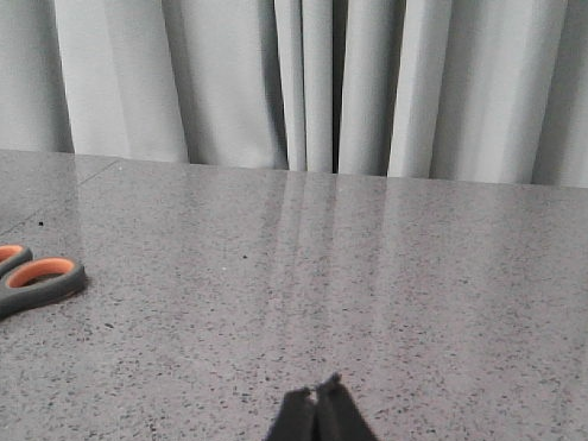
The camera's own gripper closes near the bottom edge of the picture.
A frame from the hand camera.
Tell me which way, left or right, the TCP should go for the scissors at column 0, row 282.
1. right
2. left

2.

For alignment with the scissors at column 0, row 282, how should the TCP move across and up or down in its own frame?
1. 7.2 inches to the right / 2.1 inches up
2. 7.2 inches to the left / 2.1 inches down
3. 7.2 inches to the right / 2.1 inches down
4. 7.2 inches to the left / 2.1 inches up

2.

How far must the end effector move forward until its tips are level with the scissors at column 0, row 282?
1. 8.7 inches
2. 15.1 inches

1.

